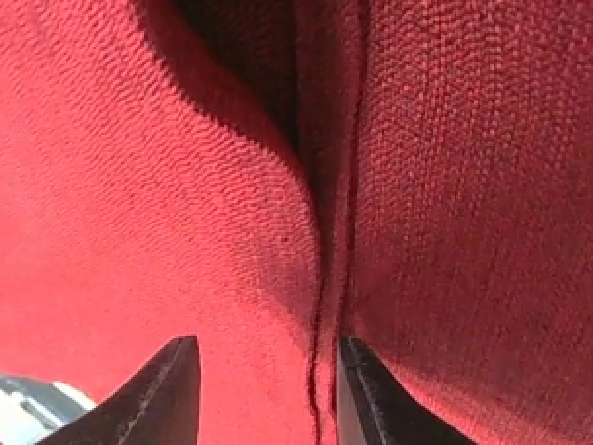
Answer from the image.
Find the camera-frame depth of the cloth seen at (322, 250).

5.1in.

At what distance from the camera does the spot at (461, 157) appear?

3.8in.

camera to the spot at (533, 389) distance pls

5.0in.

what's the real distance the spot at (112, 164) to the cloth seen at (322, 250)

2.0in.

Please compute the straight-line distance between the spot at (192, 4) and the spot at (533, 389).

3.2in.

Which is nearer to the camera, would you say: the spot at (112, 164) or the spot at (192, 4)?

The spot at (192, 4).

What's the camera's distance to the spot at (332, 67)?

3.9in.

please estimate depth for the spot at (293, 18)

3.8in.

